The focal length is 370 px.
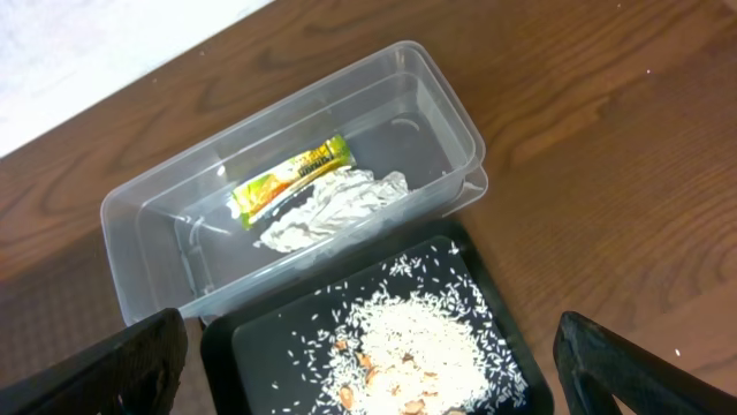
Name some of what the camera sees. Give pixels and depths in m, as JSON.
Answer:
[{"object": "black tray", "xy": [230, 346], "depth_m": 0.377}]

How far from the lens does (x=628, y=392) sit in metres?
0.07

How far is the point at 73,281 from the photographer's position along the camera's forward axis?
1.416 ft

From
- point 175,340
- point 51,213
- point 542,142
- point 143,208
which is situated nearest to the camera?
point 175,340

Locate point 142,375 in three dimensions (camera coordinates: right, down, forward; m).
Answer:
(-0.047, 0.036, 0.078)

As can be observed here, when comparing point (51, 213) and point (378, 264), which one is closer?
point (378, 264)

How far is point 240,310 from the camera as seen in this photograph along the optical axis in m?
0.38

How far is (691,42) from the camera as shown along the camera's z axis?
1.243 ft

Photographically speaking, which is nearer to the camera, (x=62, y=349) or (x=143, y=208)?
(x=143, y=208)

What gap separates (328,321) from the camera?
0.37 meters

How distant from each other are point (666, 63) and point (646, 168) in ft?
0.39

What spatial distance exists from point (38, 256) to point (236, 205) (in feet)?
0.90

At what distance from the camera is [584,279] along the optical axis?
1.111 feet

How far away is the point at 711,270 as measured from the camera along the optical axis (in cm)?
32.3

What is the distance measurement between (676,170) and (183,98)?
550mm

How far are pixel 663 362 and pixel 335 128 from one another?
346 millimetres

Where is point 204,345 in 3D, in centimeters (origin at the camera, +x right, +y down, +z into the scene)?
(-15.2, 13.2, 35.1)

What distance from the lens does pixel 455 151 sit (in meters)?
0.34
